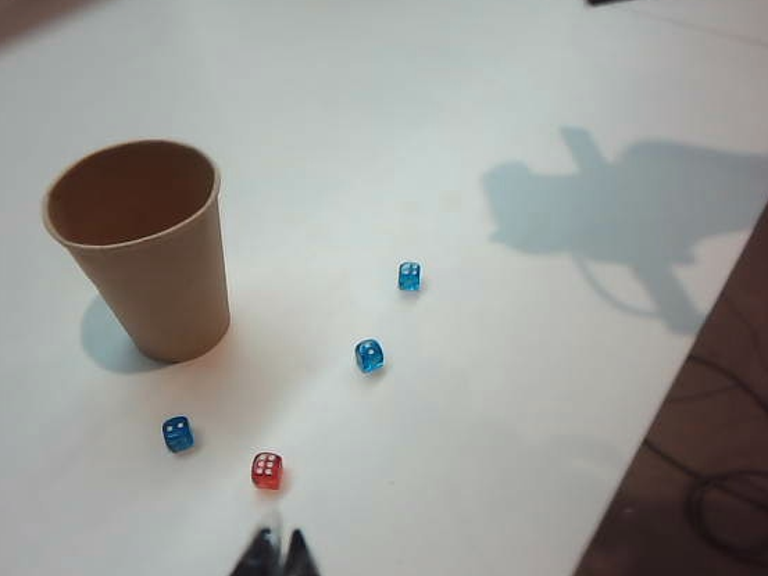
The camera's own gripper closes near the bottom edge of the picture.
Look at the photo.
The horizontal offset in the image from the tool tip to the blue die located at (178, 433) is seven centimetres left.
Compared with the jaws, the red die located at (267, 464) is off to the left.
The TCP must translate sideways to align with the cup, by ten centimetres left.
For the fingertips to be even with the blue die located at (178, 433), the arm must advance sixteen centimetres.
